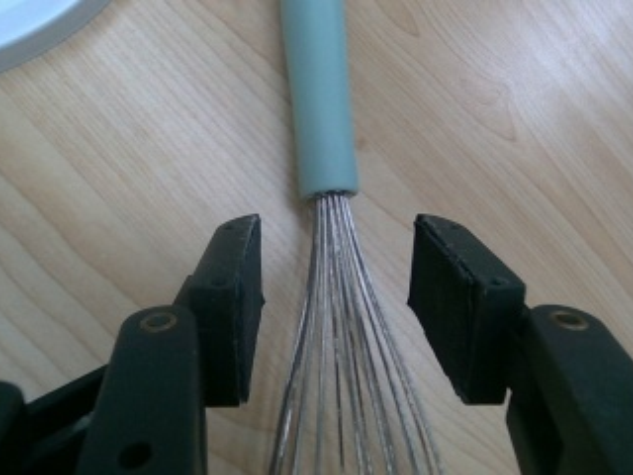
Of the spot at pixel (420, 157) and the spot at pixel (4, 159), which sits deeper in the scene? spot at pixel (420, 157)
How far does the camera sit from the spot at pixel (331, 321)? In mm, please. 166
From where the camera sits, does the spot at pixel (149, 117) lie nearer than the spot at pixel (442, 258)? Nope.
what depth is the spot at pixel (244, 97) at
In mm, please. 175
depth of the spot at pixel (88, 52)
In mm, please. 162
For the log: distance between the spot at pixel (331, 321) and the spot at pixel (442, 258)? In mm, please. 86
How far from the spot at pixel (149, 117) is the spot at pixel (88, 52)? In mm, please. 34
Measure how far the spot at pixel (4, 159) and the spot at pixel (420, 157) are from each other. In mm, please. 162
